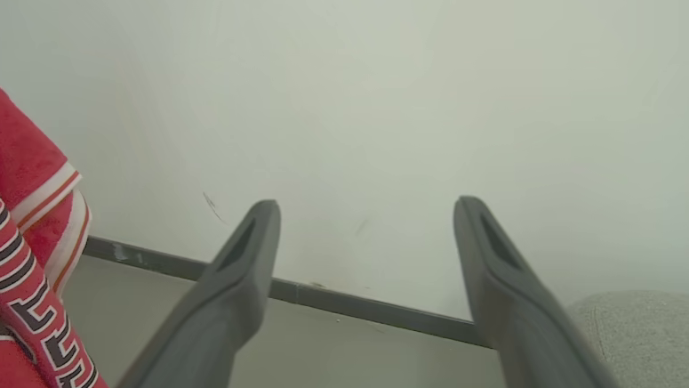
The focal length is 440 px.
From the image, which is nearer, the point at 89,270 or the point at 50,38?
the point at 50,38

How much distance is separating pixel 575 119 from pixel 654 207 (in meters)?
0.18

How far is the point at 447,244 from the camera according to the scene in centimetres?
73.0

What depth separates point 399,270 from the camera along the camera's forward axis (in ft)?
2.54

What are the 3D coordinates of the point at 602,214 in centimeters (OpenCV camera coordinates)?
(37.9, 3.1, 64.1)

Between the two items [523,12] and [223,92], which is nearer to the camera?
[523,12]

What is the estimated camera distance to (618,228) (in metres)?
0.64

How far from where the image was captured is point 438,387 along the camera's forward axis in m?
0.73

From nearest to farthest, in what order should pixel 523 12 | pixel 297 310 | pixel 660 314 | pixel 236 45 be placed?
pixel 660 314, pixel 523 12, pixel 236 45, pixel 297 310

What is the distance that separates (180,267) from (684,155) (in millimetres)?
871

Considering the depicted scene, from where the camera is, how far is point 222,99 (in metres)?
0.71

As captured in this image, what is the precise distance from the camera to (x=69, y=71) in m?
0.76

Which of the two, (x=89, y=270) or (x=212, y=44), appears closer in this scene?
(x=212, y=44)

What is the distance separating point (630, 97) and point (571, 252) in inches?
9.52

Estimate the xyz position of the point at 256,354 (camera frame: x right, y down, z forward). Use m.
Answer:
(-0.156, 0.284, 0.757)

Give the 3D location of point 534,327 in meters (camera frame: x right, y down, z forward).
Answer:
(0.033, 0.023, 0.075)

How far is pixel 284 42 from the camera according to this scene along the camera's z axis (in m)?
0.65

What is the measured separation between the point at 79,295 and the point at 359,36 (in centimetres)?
71.5

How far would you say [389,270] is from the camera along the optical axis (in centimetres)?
77.9

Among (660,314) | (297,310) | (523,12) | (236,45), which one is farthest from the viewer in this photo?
(297,310)

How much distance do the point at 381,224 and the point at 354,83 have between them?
0.23 m

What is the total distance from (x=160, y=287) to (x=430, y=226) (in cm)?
56.2

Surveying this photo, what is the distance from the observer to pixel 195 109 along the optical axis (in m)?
0.73
